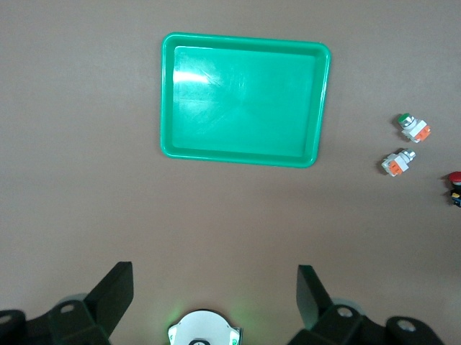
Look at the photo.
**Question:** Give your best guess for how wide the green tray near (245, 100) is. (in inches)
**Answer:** about 13.3 inches

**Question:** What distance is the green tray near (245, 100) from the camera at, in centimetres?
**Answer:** about 59.8 centimetres

